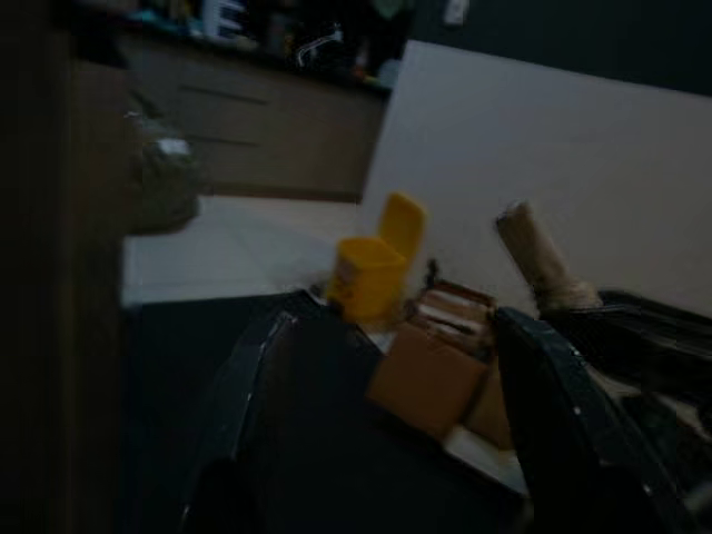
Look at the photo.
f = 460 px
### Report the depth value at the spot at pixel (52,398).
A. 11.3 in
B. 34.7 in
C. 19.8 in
C. 19.8 in

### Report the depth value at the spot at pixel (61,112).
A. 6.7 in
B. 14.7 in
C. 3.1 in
B. 14.7 in

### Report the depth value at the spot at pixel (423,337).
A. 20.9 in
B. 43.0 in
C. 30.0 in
B. 43.0 in

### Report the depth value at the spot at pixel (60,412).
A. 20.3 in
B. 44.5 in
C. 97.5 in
A. 20.3 in

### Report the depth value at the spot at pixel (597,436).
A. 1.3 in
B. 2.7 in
B. 2.7 in

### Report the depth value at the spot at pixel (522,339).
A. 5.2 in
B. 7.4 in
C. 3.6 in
C. 3.6 in

